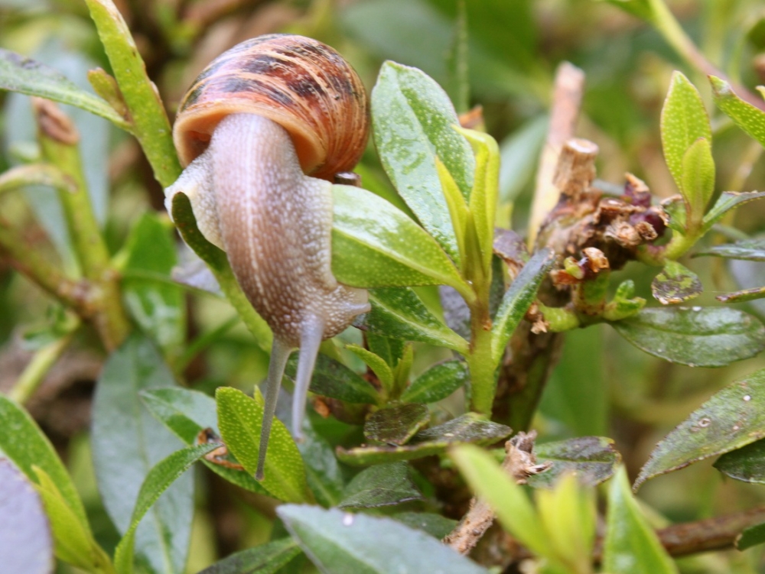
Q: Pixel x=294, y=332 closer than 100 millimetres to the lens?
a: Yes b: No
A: b: No
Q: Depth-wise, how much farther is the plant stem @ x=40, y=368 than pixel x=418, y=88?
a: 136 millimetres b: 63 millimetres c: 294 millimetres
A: b: 63 millimetres
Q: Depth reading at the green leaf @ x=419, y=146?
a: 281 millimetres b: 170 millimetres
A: b: 170 millimetres
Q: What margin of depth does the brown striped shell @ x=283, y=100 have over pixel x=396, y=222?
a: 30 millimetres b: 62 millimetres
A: a: 30 millimetres
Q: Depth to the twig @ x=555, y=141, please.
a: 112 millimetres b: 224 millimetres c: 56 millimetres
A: b: 224 millimetres
